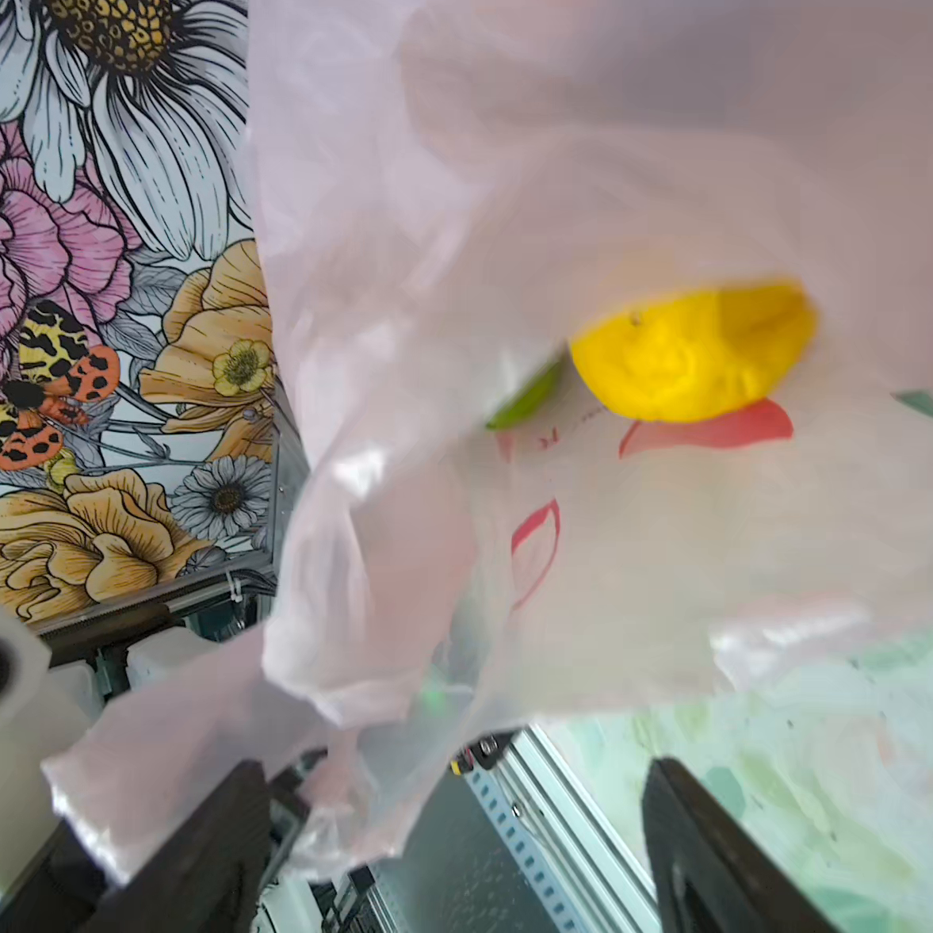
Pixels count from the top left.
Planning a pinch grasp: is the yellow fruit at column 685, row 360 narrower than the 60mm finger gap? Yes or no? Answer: Yes
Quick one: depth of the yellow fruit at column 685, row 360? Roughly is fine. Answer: 15cm
